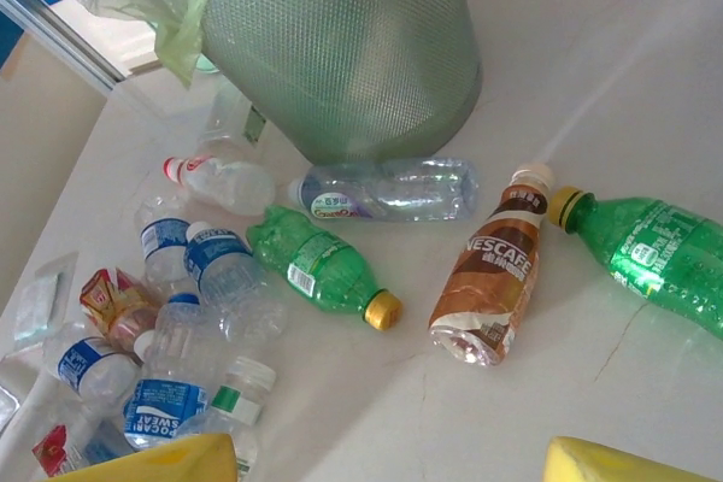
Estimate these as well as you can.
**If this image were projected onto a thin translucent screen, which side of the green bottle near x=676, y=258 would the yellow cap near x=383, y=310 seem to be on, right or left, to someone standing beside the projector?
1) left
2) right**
1

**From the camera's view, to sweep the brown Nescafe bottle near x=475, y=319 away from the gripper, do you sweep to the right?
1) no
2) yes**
2

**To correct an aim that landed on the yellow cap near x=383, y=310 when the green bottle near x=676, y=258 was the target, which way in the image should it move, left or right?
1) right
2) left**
1

